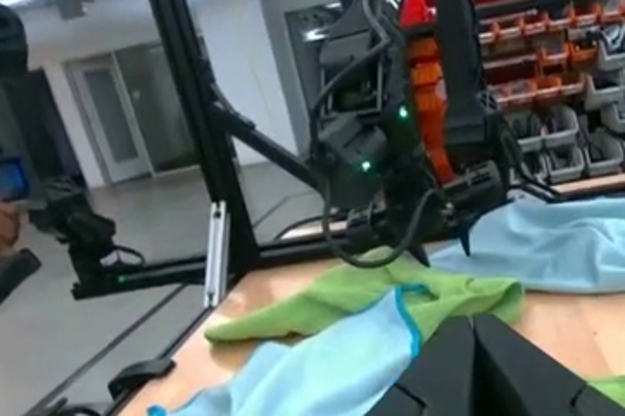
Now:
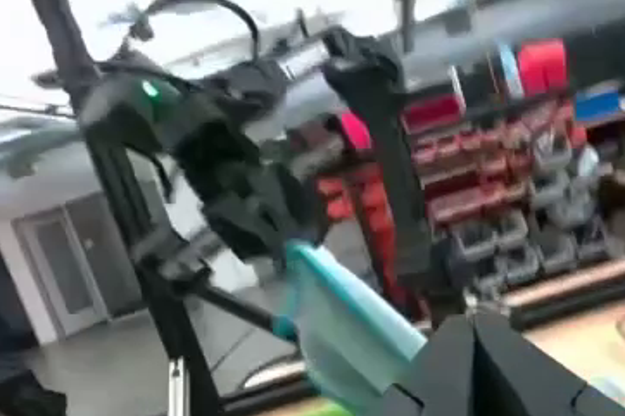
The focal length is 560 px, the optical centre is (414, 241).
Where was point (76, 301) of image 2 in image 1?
[122, 150]
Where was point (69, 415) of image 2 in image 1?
[117, 242]
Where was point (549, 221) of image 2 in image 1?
[602, 123]
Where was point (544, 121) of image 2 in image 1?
[617, 13]
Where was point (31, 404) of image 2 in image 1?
[83, 226]
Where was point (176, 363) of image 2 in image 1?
[218, 205]
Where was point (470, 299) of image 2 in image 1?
[515, 180]
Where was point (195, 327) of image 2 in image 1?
[238, 173]
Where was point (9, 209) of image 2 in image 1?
[60, 50]
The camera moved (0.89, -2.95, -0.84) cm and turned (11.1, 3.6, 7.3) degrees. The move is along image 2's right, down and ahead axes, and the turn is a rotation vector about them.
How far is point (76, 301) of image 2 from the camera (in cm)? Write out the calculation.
Match in image 1: (122, 150)
Lens distortion: small
Corrected for the turn = (122, 150) rotated by (-11.1, -3.6, -7.3) degrees = (75, 299)
Disparity in y = 299 - 301 = -2 px, too small to triangulate
Depth ≈ 469.3 cm
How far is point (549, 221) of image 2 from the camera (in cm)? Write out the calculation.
Match in image 1: (602, 123)
Lens distortion: small
Corrected for the turn = (602, 123) rotated by (-11.1, -3.6, -7.3) degrees = (551, 214)
Disparity in y = 214 - 221 = -7 px, too small to triangulate
Depth ≈ 245.7 cm
